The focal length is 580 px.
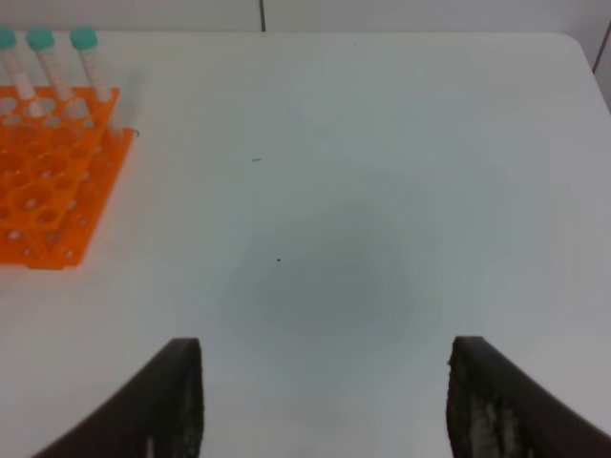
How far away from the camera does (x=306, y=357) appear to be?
1.333 ft

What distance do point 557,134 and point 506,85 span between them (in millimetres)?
83

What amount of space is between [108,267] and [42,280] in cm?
4.9

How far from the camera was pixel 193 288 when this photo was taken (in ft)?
1.460

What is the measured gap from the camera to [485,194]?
0.507 m

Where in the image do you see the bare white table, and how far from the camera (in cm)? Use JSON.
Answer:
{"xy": [334, 239], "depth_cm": 47.6}

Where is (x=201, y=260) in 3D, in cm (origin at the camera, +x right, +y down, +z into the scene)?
(-8.4, 2.5, 46.2)

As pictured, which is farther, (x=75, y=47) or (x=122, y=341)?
(x=75, y=47)

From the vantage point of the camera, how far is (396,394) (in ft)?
1.273

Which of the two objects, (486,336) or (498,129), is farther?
(498,129)

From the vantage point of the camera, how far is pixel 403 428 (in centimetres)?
37.3

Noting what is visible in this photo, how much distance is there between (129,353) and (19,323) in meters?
0.365

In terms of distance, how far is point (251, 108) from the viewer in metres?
0.588

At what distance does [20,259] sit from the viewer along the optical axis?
45.9 cm

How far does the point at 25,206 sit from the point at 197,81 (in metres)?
0.249

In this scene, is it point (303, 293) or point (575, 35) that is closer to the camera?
point (303, 293)

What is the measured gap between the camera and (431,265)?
1.499ft

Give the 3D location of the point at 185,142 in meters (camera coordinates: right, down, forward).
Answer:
(-0.116, -0.083, 0.555)
